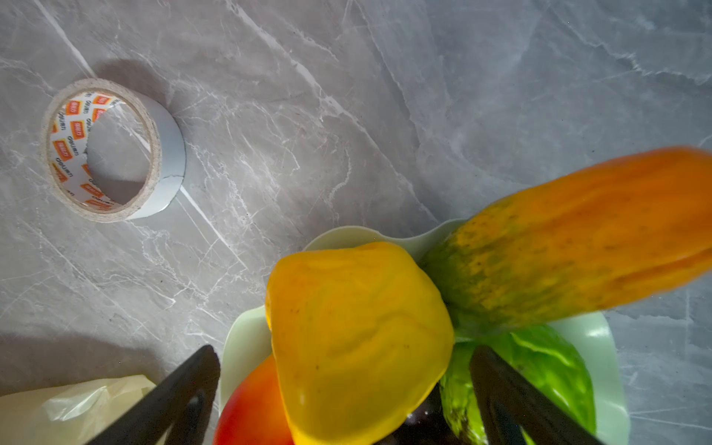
Which is nearer to bumping into the bottom border of the picture: the oblong fruit at (577, 238) or the yellow round fruit at (358, 331)?
Options: the yellow round fruit | the oblong fruit
the yellow round fruit
Someone directly behind the camera, looking where it looks, wants to face the oblong fruit at (577, 238). Should they turn right or left?
Options: left | right
right
If the yellow round fruit at (358, 331) tows the oblong fruit at (577, 238) behind it, which way is the pair heading in the image, right or left?
Options: left | right
left
